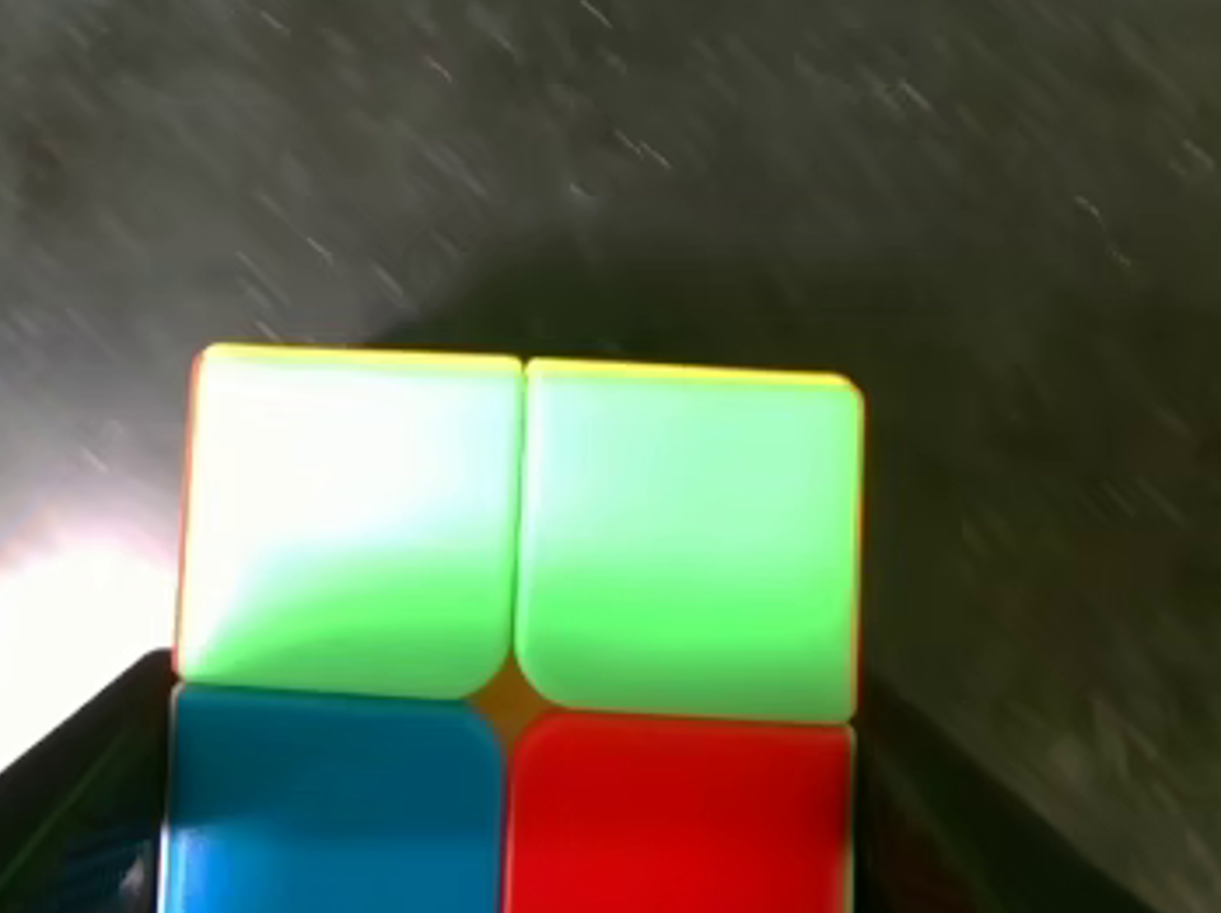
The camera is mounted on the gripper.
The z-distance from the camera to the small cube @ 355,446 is 3 inches.
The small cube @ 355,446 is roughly 1 inch across.
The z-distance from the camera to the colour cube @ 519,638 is 3 inches.
